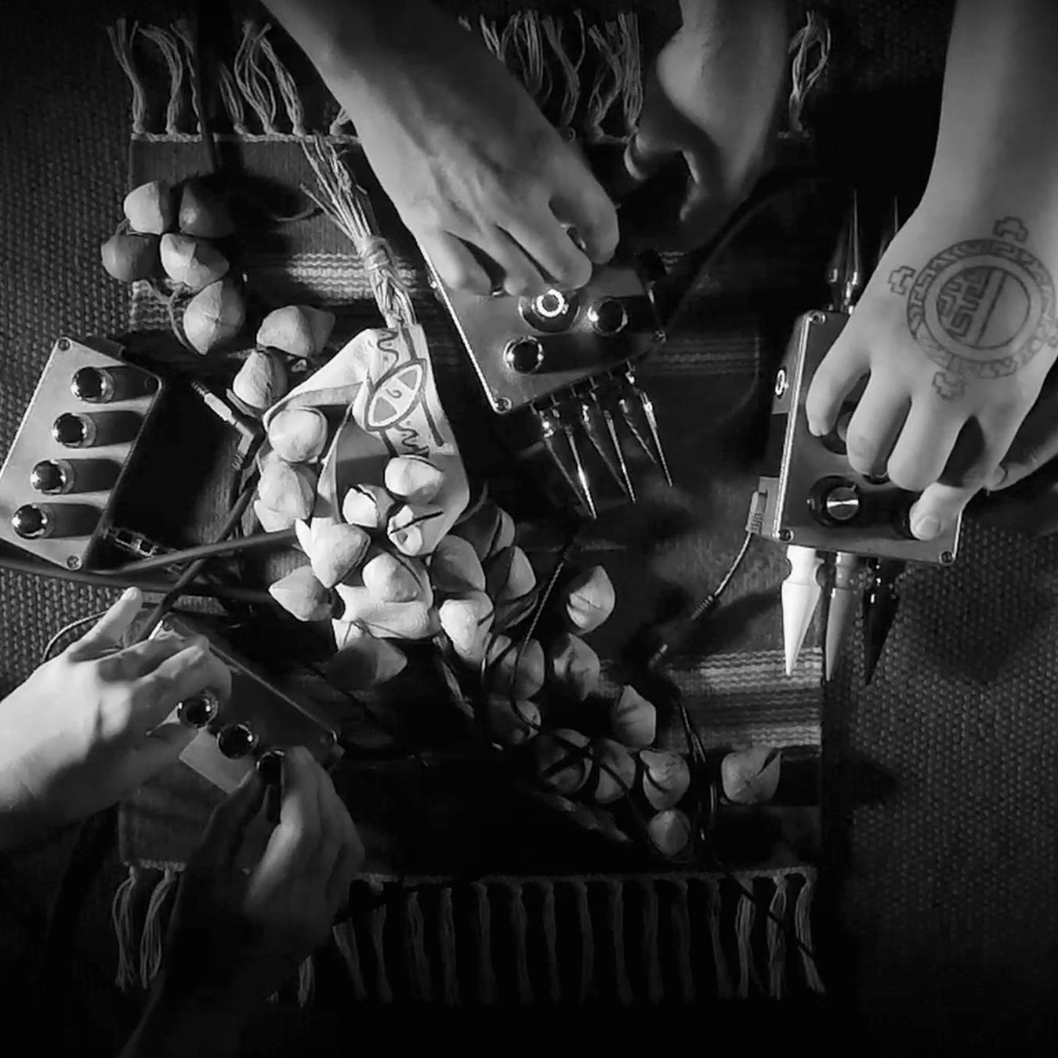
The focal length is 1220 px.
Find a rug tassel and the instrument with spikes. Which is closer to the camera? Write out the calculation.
Rug tassel: pixel (520, 943), depth ≈ 64.2 cm
Instrument with spikes: pixel (838, 494), depth ≈ 55.4 cm
Depths: 55.4 < 64.2
Closer: instrument with spikes
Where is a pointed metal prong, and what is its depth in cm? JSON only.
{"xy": [799, 603], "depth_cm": 59.3}
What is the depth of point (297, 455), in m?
0.585
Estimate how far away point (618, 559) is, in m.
0.642
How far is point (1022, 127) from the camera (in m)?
0.483
